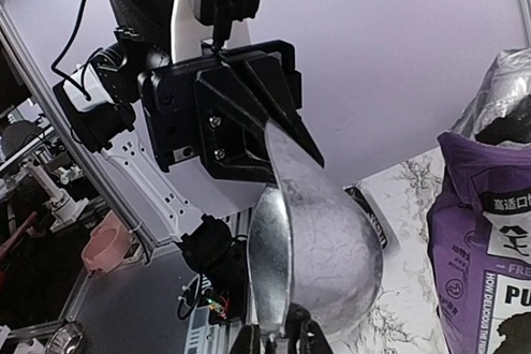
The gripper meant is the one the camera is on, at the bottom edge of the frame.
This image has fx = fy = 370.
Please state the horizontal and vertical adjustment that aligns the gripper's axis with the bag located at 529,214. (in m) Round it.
It's 0.18 m to the right and 0.05 m down in the gripper's frame.

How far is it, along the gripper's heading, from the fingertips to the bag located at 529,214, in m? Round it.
0.12 m along the approach axis.

